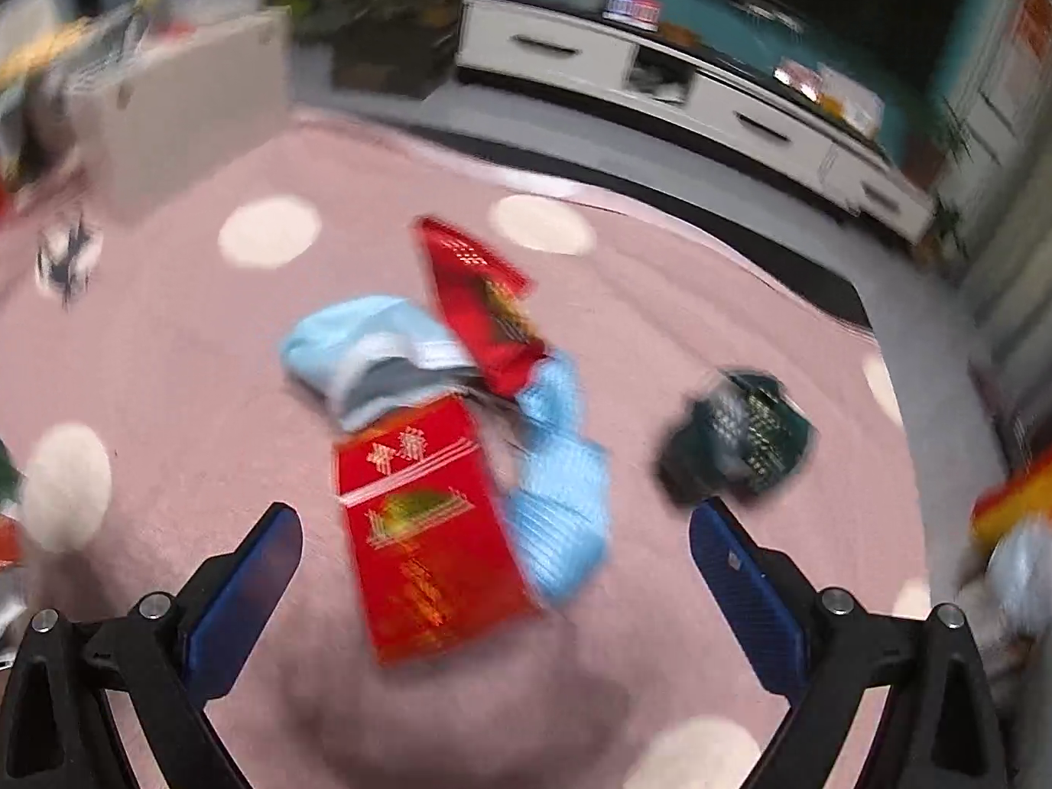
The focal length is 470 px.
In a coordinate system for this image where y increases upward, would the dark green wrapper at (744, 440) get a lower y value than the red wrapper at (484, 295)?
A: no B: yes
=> B
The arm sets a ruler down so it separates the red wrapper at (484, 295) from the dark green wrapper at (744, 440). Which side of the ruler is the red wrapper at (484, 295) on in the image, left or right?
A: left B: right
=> A
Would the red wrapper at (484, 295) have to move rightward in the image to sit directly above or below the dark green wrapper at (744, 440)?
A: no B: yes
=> B
